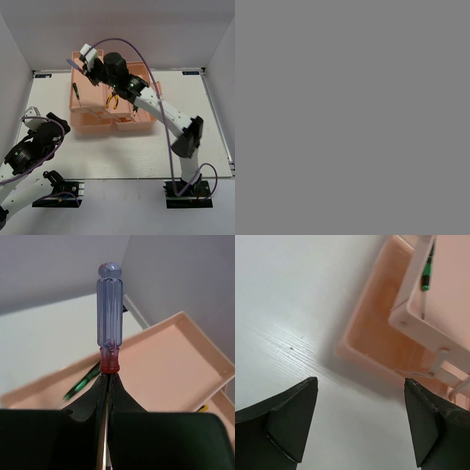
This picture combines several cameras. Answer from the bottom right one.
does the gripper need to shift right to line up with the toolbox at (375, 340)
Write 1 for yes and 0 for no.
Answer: 1
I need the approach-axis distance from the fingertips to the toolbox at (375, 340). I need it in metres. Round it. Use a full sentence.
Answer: Moving straight along its axis, the tool tip reaches the level of the toolbox at (375, 340) after 0.24 meters.
